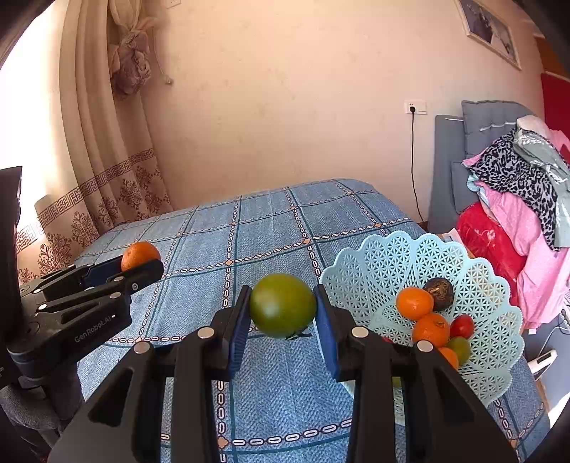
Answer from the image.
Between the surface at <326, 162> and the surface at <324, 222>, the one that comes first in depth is the surface at <324, 222>.
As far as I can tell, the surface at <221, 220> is 47.4 cm from the camera.
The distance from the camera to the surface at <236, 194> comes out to 123.8 cm.
